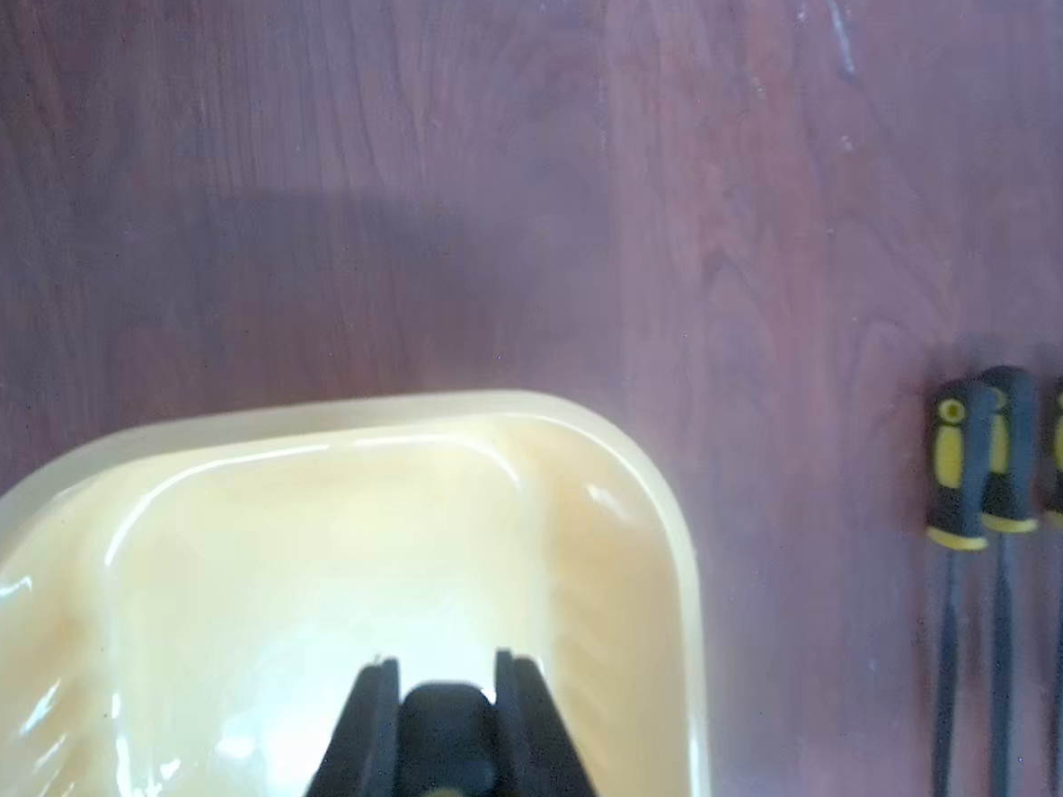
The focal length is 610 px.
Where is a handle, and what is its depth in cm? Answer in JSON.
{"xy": [446, 753], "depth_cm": 7.3}
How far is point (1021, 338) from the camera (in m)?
0.253
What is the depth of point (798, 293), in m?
0.229
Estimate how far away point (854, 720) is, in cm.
23.8
